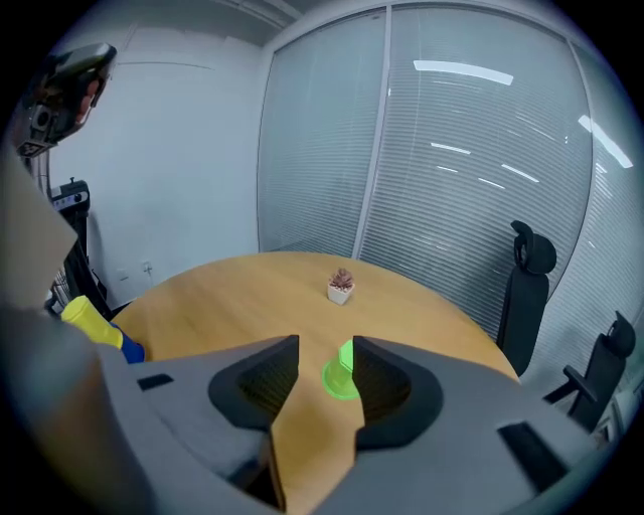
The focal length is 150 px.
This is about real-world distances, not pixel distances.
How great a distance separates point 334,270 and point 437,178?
607 mm

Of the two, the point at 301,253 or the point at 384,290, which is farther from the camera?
the point at 301,253

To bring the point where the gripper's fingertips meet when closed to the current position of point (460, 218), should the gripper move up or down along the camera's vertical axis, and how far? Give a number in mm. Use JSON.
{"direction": "up", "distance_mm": 234}

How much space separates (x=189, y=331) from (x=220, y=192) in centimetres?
139.8

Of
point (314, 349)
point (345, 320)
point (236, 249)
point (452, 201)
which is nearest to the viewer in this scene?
point (314, 349)

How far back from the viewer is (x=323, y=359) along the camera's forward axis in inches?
9.11

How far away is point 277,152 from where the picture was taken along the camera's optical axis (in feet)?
3.370

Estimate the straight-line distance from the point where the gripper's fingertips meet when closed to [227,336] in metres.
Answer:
0.233

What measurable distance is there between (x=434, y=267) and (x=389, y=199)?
1.320 feet

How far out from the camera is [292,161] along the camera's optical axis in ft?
3.192

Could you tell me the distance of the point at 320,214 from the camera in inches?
38.51

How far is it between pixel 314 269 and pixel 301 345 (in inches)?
10.80

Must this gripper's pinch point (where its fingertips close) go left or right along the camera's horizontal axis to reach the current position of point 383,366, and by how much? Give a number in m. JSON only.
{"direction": "right", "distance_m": 0.041}

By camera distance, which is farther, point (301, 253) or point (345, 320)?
point (301, 253)

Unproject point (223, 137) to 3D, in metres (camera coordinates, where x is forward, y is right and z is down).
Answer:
(0.958, -0.868, -1.068)

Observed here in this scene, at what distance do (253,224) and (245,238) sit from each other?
17.9cm

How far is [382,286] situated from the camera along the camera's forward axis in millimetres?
458

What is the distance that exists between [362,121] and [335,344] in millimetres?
973

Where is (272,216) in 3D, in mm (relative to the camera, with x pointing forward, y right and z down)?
(1301, -467, -391)

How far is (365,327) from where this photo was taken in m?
0.306

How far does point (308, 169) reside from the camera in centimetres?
91.7

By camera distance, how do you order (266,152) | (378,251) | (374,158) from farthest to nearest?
(266,152) → (378,251) → (374,158)

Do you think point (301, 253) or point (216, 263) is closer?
point (216, 263)

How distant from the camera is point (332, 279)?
353 millimetres

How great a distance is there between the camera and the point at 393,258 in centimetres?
77.6

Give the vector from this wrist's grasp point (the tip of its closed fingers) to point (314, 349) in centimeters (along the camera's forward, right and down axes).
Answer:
(14.1, -1.0, 10.7)

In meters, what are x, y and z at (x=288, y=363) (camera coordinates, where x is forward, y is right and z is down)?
(0.094, -0.025, 0.074)
